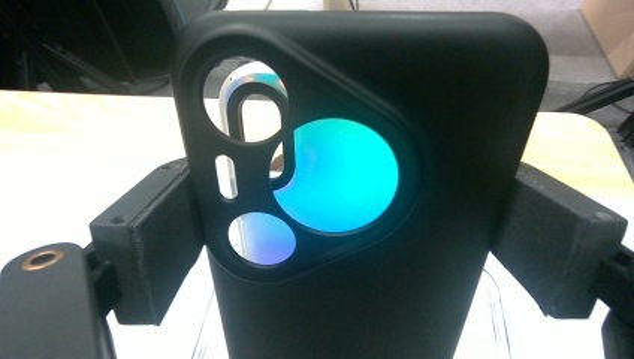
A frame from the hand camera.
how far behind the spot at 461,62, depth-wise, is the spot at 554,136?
~0.200 m
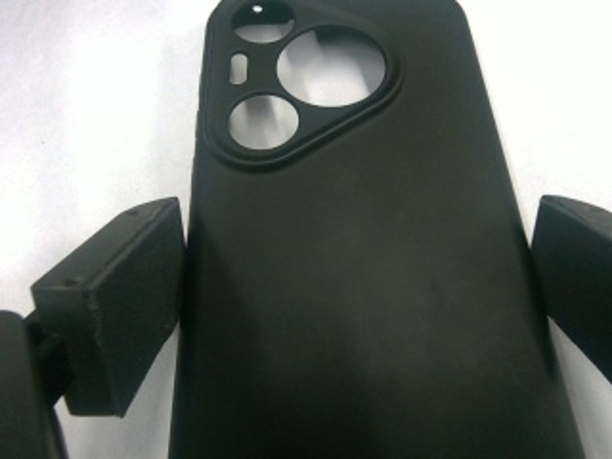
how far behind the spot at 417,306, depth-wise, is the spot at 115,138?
~0.039 m
